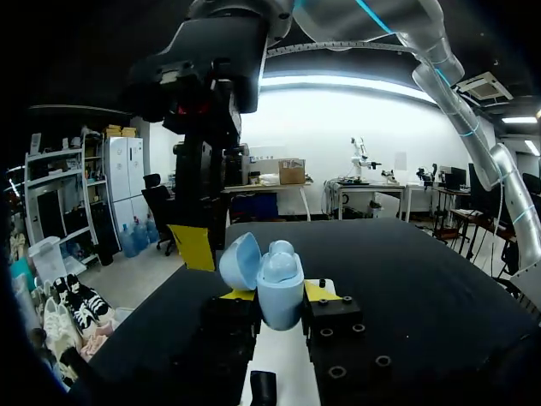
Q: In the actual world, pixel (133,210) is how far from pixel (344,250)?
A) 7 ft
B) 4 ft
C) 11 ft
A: C) 11 ft
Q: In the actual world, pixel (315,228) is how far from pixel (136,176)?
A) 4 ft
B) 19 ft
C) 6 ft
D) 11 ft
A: D) 11 ft
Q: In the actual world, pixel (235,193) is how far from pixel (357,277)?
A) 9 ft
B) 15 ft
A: A) 9 ft
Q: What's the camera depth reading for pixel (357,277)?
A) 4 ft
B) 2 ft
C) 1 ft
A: C) 1 ft
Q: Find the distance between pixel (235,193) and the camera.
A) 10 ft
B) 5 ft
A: A) 10 ft
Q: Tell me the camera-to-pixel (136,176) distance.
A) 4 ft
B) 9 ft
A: B) 9 ft
